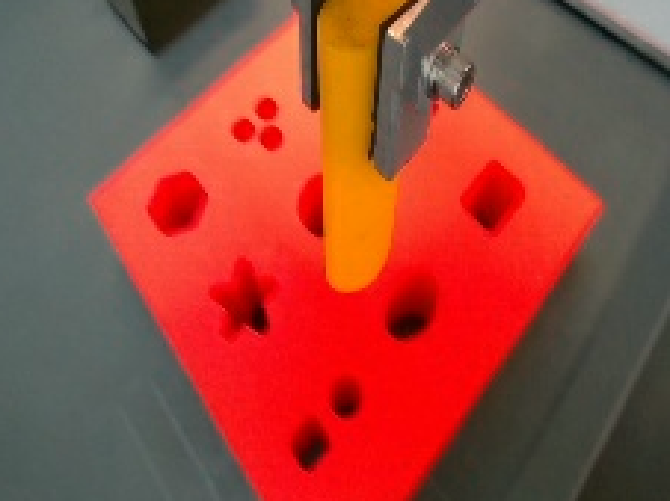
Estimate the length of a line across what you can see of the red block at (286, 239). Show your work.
True size ≈ 22.9 cm
Endpoints: (164, 131), (473, 403)
Apparent size = √((473 − 164)² + (403 − 131)²) = 412 px
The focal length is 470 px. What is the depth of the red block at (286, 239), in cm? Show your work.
Depth = focal length × true size ÷ apparent size = 470 × 22.9 ÷ 412 = 26.1 cm
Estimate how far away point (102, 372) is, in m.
0.299
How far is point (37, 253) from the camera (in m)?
0.339
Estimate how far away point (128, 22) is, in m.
0.423
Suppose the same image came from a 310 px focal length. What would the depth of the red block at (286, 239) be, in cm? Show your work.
Depth = focal length × true size ÷ apparent size = 310 × 22.9 ÷ 412 = 17.2 cm
